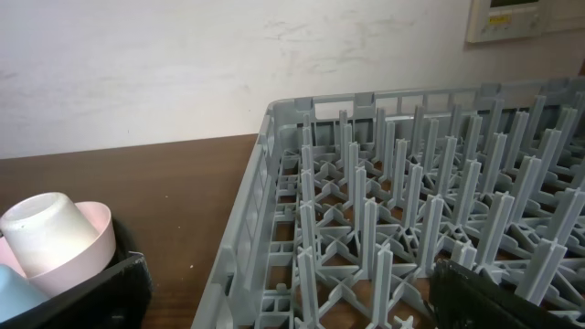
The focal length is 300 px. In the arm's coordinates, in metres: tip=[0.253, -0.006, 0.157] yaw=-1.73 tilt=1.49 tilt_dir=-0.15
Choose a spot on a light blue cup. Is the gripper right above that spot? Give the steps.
Light blue cup: at (21, 296)
Going straight down, the gripper lands: below the picture
Gap right in the picture ≈ -0.222 m
Gap up in the picture ≈ 0.082 m
Picture right, in the arm's axes = (cos(yaw), sin(yaw)) = (cos(-1.73), sin(-1.73)) = (-0.159, -0.987)
Picture up, in the arm's axes = (-sin(yaw), cos(yaw)) = (0.987, -0.159)
Move = gap right * picture right + gap up * picture up = -0.222 * (-0.159, -0.987) + 0.082 * (0.987, -0.159) = (0.116, 0.206) m
Target = tip + move = (0.253, -0.006) + (0.116, 0.206) = (0.369, 0.200) m
Distance to move = sqrt(0.116^2 + 0.206^2) = 0.236 m
Lined up (within 0.02 m)? 0.236 >= 0.02, so no
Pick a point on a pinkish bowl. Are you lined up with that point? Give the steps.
Pinkish bowl: at (58, 280)
Going straight down, the gripper lands: below the picture
Gap right in the picture ≈ -0.251 m
Gap up in the picture ≈ 0.132 m
Picture right, in the arm's axes = (cos(yaw), sin(yaw)) = (cos(-1.73), sin(-1.73)) = (-0.159, -0.987)
Picture up, in the arm's axes = (-sin(yaw), cos(yaw)) = (0.987, -0.159)
Move = gap right * picture right + gap up * picture up = -0.251 * (-0.159, -0.987) + 0.132 * (0.987, -0.159) = (0.170, 0.227) m
Target = tip + move = (0.253, -0.006) + (0.170, 0.227) = (0.423, 0.221) m
Distance to move = sqrt(0.170^2 + 0.227^2) = 0.284 m
Lined up (within 0.02 m)? 0.284 >= 0.02, so no
